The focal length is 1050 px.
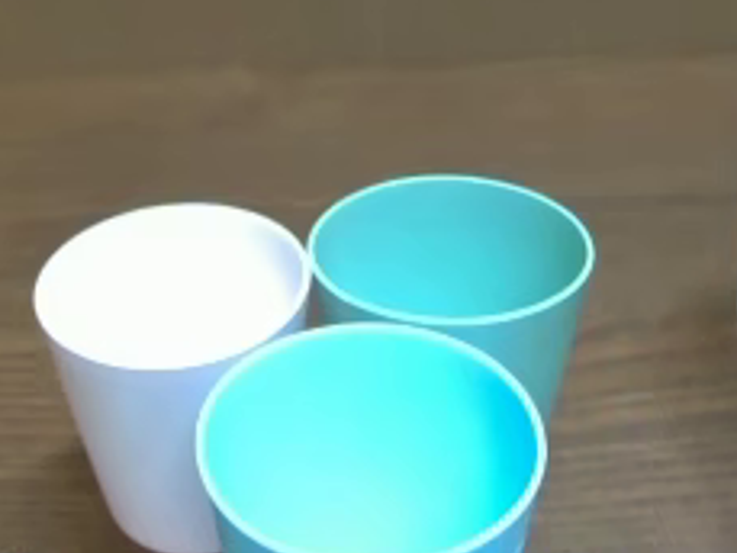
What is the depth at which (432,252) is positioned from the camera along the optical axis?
13.12 inches

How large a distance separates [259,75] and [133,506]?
1.183ft

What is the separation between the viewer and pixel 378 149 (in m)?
0.524

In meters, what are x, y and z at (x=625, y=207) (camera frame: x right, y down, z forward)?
(0.111, -0.031, 0.473)

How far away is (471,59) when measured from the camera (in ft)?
2.013

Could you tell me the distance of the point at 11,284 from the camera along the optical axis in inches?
16.85

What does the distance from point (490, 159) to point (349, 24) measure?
14.2 cm

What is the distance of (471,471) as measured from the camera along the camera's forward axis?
26.3 centimetres

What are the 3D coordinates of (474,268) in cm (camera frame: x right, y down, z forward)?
(3.2, -0.3, 33.3)

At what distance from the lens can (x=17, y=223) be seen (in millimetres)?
468

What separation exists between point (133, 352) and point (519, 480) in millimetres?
122

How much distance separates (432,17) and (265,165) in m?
0.154

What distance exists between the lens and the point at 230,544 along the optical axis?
0.730ft

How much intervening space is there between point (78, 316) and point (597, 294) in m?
0.215

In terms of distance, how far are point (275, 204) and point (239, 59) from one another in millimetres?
163

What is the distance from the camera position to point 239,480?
251mm

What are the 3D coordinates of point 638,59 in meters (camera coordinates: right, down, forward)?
(0.151, -0.124, 0.608)

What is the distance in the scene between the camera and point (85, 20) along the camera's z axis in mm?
590
